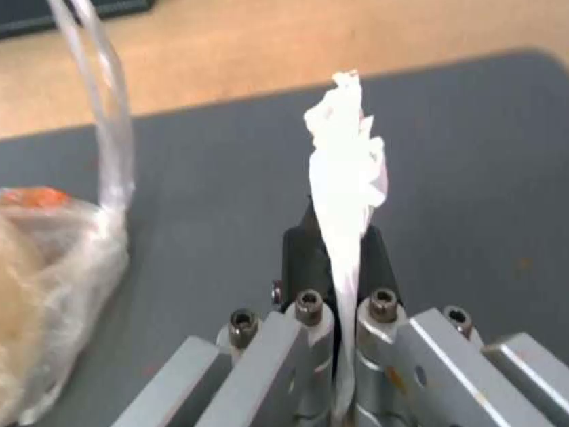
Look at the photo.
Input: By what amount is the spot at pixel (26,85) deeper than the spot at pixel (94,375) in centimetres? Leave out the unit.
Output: 16.3
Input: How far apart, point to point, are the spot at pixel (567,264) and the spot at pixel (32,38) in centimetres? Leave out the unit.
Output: 43.6
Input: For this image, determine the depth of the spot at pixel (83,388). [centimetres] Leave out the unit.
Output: 11.6
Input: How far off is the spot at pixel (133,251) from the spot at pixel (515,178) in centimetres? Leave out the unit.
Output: 17.0
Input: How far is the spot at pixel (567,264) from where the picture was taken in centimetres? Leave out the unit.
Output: 11.7
